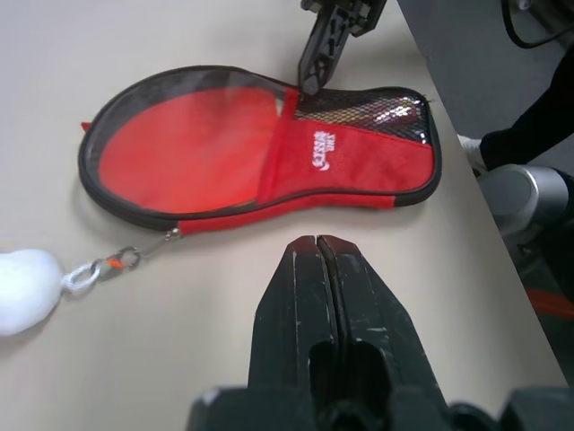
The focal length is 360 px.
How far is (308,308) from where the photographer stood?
0.065 m

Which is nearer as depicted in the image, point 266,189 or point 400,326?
point 400,326

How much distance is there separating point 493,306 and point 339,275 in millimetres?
196

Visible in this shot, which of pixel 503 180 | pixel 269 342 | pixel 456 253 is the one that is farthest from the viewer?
pixel 503 180

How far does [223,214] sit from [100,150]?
0.402ft

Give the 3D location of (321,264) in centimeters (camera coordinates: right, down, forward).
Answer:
(0.7, 1.0, 7.5)

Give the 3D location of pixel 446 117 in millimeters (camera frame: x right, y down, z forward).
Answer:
(141, -90, 309)

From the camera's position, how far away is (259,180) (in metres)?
0.258

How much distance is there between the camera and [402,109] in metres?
0.290

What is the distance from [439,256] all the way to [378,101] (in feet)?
0.452

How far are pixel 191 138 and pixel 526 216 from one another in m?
0.333

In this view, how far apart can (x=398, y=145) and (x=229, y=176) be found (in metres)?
0.129

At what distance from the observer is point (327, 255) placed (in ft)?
0.255

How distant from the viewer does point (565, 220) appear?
1.156 feet

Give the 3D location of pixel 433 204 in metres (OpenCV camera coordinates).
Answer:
(0.110, -0.011, 0.262)

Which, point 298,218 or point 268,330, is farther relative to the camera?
point 298,218

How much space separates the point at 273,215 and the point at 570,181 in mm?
329

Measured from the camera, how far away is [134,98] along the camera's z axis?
1.019 feet

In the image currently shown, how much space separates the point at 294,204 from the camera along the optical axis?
0.254 m

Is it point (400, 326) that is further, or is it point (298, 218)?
point (298, 218)

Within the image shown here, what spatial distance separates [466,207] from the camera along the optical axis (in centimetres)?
26.0

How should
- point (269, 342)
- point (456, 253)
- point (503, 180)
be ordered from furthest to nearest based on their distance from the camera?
point (503, 180)
point (456, 253)
point (269, 342)

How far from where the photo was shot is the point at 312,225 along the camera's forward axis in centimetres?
25.4
